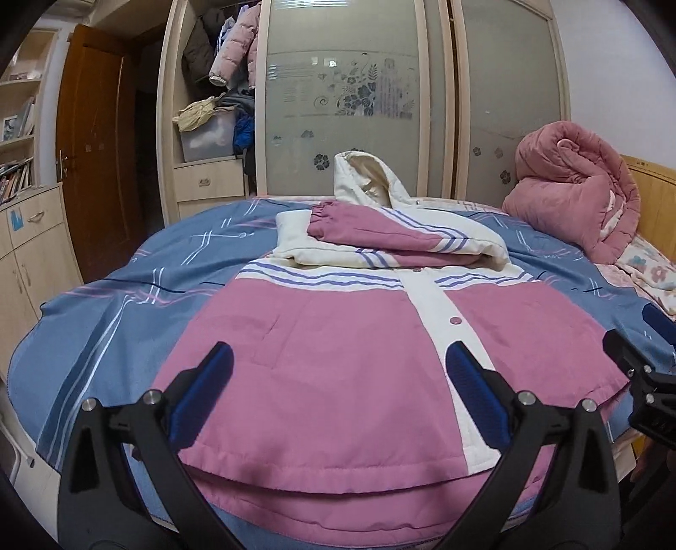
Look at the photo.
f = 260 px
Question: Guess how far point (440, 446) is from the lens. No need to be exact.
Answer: Approximately 6 in.

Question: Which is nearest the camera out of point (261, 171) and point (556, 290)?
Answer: Point (556, 290) is closer to the camera.

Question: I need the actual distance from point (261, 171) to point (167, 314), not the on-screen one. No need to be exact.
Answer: I'd say 40 in.

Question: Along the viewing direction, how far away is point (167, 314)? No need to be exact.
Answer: It's roughly 11 in from the lens.

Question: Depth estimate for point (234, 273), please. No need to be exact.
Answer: Depth: 15 in.

